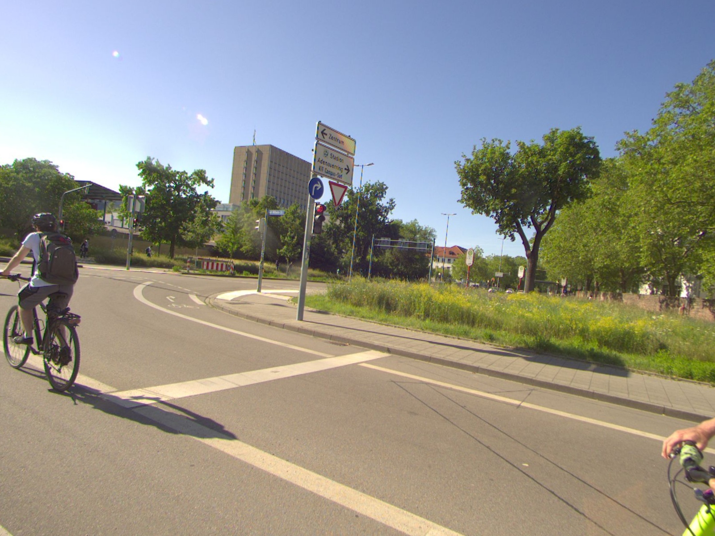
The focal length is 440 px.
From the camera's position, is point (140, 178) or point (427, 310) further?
point (140, 178)

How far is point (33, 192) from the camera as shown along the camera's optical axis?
37622mm

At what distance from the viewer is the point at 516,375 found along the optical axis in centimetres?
830

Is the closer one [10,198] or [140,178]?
[10,198]

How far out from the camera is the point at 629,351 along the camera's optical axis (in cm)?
1143

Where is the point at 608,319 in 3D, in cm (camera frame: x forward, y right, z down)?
(1316, 742, 146)

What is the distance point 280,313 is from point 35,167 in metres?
38.5

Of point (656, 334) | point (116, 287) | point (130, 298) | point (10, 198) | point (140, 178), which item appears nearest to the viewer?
point (656, 334)

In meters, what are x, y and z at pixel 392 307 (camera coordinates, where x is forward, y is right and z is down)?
(15.05, 1.17, 1.30)

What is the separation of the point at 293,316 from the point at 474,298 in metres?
7.59

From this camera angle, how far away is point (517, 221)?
85.6 feet

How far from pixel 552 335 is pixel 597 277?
57475 millimetres

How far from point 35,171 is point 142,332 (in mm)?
39817

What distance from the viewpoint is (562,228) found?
55960 mm

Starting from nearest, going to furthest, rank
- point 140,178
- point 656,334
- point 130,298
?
1. point 656,334
2. point 130,298
3. point 140,178

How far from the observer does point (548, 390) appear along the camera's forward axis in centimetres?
793

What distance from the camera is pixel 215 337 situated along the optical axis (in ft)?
28.8

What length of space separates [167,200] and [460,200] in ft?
120

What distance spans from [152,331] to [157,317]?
1.96 metres

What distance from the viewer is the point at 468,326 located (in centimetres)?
1312

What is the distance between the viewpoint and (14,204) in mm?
37817

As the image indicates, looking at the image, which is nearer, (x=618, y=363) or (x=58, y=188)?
(x=618, y=363)

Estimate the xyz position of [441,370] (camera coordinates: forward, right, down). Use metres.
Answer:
(8.36, 1.59, 1.89)
